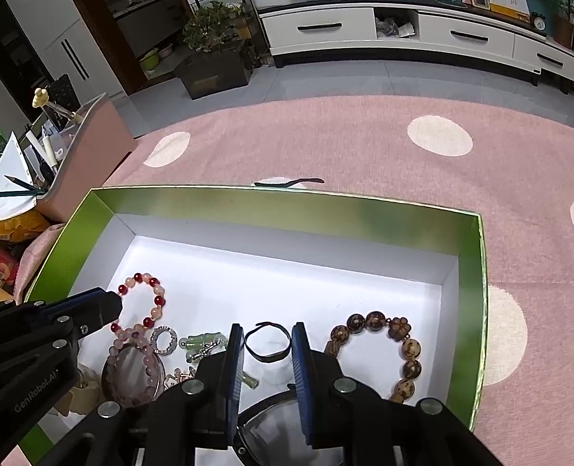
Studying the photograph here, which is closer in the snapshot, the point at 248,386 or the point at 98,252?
the point at 248,386

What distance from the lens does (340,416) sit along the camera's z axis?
6.6 centimetres

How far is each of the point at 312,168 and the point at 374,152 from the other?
6.2 cm

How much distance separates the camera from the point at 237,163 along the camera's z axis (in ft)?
0.940

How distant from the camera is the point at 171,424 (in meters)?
0.055

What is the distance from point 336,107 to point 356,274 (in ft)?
0.699

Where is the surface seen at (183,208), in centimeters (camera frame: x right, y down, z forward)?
(-6.9, -1.7, 18.2)

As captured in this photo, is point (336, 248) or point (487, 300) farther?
point (336, 248)

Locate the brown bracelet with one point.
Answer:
[385,352]

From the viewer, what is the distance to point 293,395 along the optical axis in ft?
0.437

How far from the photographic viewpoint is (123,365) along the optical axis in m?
0.169

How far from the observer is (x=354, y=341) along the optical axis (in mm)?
159

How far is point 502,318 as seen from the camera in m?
0.143

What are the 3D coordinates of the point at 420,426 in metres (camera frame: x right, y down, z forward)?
(0.036, 0.050, 0.056)

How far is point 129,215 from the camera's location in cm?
21.9

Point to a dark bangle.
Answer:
(287,449)

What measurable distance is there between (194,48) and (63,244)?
5.883 ft

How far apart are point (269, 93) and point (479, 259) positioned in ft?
4.726

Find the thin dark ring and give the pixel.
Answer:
(268, 340)
